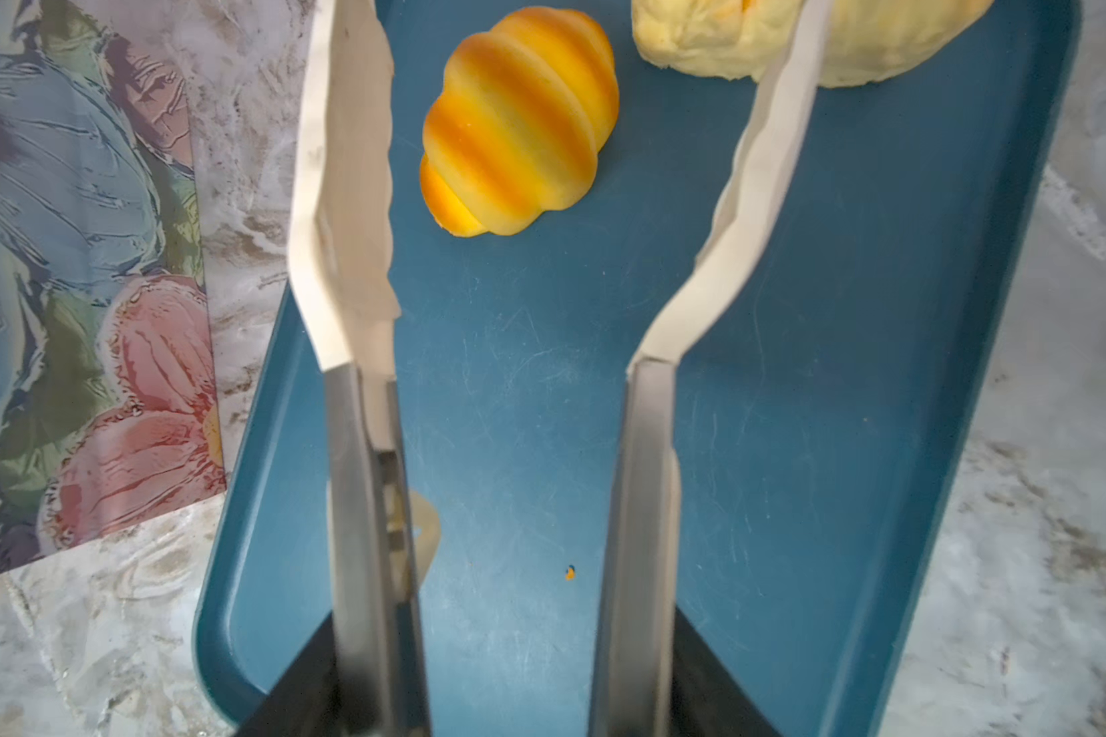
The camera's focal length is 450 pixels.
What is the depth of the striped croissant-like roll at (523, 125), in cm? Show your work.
Actual size ≈ 6.1 cm
Edges: (441, 94), (597, 153)
Size in the image = √((597 - 441)² + (153 - 94)²) = 167 px
Depth = focal length × actual size / size in the image = 450 × 6.1 / 167 = 16.4 cm
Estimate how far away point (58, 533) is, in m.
0.159
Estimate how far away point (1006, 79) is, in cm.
16.5
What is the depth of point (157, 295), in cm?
20.6
